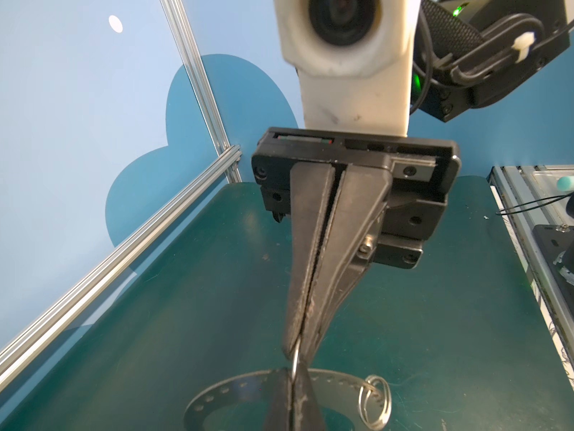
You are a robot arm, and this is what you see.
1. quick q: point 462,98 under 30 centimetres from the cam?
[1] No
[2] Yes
2
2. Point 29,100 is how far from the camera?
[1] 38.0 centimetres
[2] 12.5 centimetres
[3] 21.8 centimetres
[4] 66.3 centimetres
1
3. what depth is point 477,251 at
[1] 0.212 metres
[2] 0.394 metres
2
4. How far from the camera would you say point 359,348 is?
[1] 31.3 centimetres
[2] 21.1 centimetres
1
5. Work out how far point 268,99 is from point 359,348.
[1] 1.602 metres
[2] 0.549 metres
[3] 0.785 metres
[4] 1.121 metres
2
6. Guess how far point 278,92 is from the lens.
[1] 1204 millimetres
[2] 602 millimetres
2
